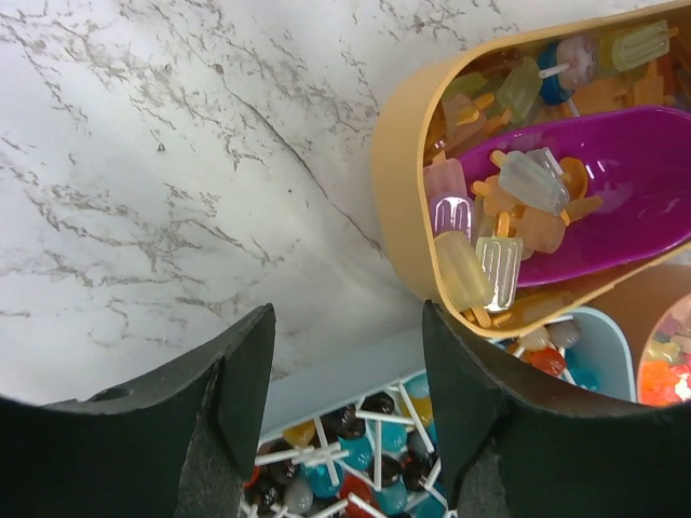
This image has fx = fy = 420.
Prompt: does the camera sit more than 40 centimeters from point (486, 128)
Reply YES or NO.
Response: NO

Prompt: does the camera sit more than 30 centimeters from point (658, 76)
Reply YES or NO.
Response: NO

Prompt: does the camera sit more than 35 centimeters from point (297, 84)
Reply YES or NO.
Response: NO

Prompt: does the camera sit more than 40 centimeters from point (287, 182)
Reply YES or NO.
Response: NO

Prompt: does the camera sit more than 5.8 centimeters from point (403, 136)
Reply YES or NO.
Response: YES

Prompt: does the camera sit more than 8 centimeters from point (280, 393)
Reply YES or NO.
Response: YES

